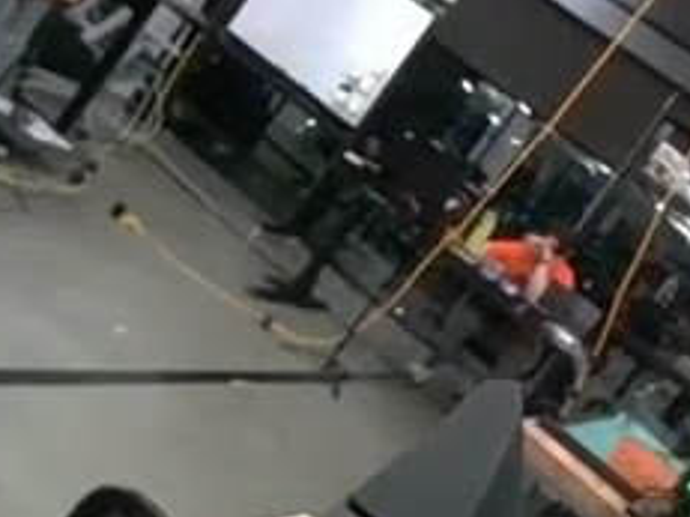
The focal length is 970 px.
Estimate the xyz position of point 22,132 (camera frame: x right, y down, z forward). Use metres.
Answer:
(-1.234, -0.494, 4.134)

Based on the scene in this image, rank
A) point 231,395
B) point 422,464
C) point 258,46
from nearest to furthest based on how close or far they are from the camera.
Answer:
point 422,464 → point 231,395 → point 258,46

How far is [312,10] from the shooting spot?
5573mm

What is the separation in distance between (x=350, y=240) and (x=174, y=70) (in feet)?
4.65

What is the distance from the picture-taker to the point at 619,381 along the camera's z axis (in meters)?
4.52

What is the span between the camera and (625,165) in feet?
15.46

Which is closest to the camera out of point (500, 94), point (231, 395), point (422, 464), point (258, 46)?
point (422, 464)

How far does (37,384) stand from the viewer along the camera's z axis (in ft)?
9.41

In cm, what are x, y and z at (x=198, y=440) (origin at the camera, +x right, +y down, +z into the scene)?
(-42.8, 55.9, 311.5)

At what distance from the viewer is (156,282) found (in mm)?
4083

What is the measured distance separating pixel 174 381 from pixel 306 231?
2.13 m

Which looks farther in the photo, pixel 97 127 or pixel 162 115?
pixel 162 115

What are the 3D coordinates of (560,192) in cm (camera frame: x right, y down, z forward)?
(108.6, -33.1, 478.5)

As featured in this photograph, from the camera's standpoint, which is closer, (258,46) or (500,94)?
(500,94)

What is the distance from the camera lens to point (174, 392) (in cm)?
329.4

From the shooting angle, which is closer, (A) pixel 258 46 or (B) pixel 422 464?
(B) pixel 422 464

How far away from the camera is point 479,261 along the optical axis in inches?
167.92

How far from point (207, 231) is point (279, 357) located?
1138mm

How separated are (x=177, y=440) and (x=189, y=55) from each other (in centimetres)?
319.0

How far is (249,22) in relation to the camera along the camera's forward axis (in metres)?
5.70

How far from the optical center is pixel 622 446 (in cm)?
230.2

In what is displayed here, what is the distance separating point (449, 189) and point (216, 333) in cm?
120.4

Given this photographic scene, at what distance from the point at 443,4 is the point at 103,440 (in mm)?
3278
